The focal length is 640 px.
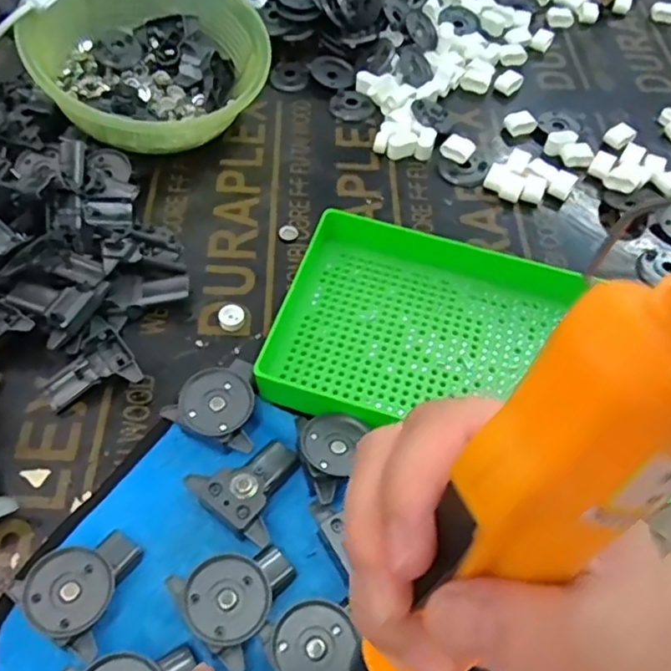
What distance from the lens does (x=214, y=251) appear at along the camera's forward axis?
0.479 metres

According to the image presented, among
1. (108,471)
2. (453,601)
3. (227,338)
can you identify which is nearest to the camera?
(453,601)

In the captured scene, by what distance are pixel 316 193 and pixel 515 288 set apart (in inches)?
6.98

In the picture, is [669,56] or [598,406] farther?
[669,56]

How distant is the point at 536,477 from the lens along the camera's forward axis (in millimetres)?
125

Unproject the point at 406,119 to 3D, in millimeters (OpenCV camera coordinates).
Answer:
(62, -189, 563)

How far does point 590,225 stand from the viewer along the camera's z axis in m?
0.518

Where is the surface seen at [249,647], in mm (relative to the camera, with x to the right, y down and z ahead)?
(-42, 152, 313)

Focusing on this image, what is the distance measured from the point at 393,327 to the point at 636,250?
8.33 inches

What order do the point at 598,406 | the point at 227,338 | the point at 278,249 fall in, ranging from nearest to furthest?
the point at 598,406, the point at 227,338, the point at 278,249

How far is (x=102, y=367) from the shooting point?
405 mm

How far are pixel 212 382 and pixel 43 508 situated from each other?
119mm

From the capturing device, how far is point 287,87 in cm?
60.0

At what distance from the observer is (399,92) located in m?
0.577

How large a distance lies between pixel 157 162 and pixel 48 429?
0.804ft

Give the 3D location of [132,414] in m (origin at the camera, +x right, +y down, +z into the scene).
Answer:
(-0.128, 0.050, 0.398)

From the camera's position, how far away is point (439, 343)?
1.408 feet

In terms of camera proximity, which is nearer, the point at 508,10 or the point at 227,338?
the point at 227,338

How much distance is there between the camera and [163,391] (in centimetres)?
40.9

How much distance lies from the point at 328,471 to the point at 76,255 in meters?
0.230

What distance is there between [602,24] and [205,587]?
696mm

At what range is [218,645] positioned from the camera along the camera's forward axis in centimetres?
30.6

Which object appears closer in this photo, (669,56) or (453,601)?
(453,601)
